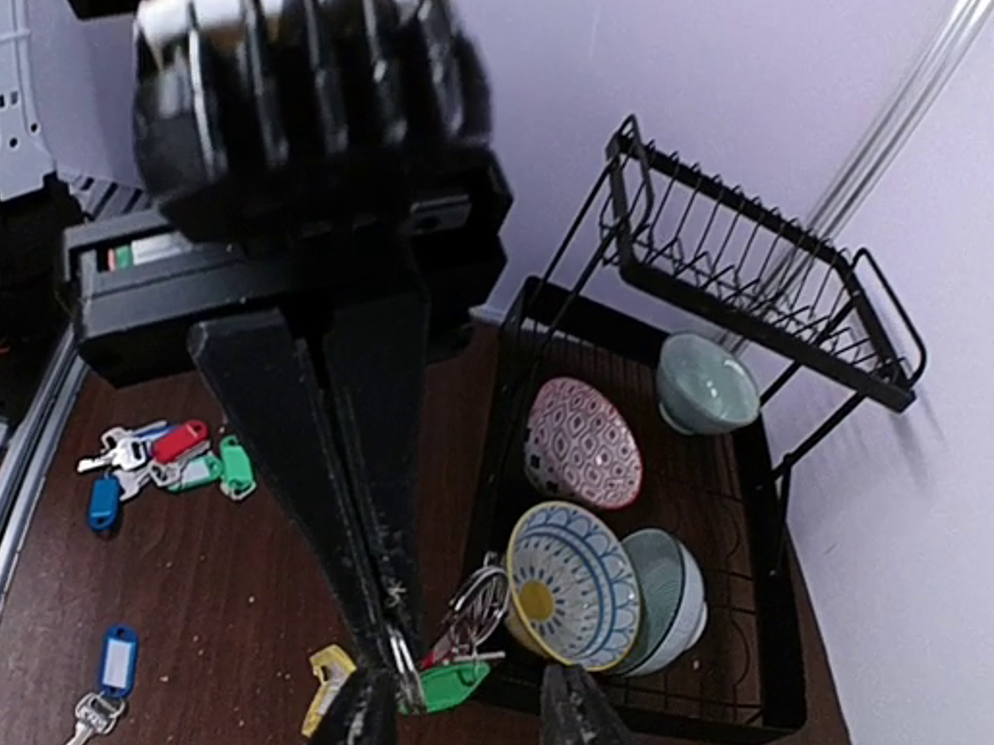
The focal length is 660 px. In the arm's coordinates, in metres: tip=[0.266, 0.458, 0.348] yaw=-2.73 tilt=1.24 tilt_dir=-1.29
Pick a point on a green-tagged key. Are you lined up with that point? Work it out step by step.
Green-tagged key: pixel (238, 482)
Going straight down, the gripper lands: below the picture
Error right in the picture ≈ -0.052 m
Error up in the picture ≈ 0.233 m
Picture right, in the arm's axes = (cos(yaw), sin(yaw)) = (cos(-2.73), sin(-2.73)) = (-0.916, -0.400)
Picture up, in the arm's axes = (-sin(yaw), cos(yaw)) = (0.400, -0.916)
Move = error right * picture right + error up * picture up = -0.052 * (-0.916, -0.400) + 0.233 * (0.400, -0.916) = (0.141, -0.193) m
Goal = tip + move = (0.266, 0.458) + (0.141, -0.193) = (0.407, 0.265) m
Distance to move = sqrt(0.141^2 + (-0.193)^2) = 0.239 m
Lined up (within 0.02 m)? 0.239 >= 0.02, so no
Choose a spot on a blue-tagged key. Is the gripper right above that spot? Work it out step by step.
Blue-tagged key: pixel (116, 672)
Going straight down, the gripper lands: below the picture
Error right in the picture ≈ -0.104 m
Error up in the picture ≈ 0.073 m
Picture right, in the arm's axes = (cos(yaw), sin(yaw)) = (cos(-2.73), sin(-2.73)) = (-0.916, -0.400)
Picture up, in the arm's axes = (-sin(yaw), cos(yaw)) = (0.400, -0.916)
Move = error right * picture right + error up * picture up = -0.104 * (-0.916, -0.400) + 0.073 * (0.400, -0.916) = (0.124, -0.025) m
Goal = tip + move = (0.266, 0.458) + (0.124, -0.025) = (0.390, 0.433) m
Distance to move = sqrt(0.124^2 + (-0.025)^2) = 0.126 m
Lined up (within 0.02 m)? 0.126 >= 0.02, so no
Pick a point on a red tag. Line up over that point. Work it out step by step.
Red tag: pixel (186, 436)
Going straight down, the gripper lands: below the picture
Error right in the picture ≈ -0.099 m
Error up in the picture ≈ 0.258 m
Picture right, in the arm's axes = (cos(yaw), sin(yaw)) = (cos(-2.73), sin(-2.73)) = (-0.916, -0.400)
Picture up, in the arm's axes = (-sin(yaw), cos(yaw)) = (0.400, -0.916)
Move = error right * picture right + error up * picture up = -0.099 * (-0.916, -0.400) + 0.258 * (0.400, -0.916) = (0.194, -0.197) m
Goal = tip + move = (0.266, 0.458) + (0.194, -0.197) = (0.460, 0.261) m
Distance to move = sqrt(0.194^2 + (-0.197)^2) = 0.276 m
Lined up before the move (within 0.02 m)? 0.276 >= 0.02, so no
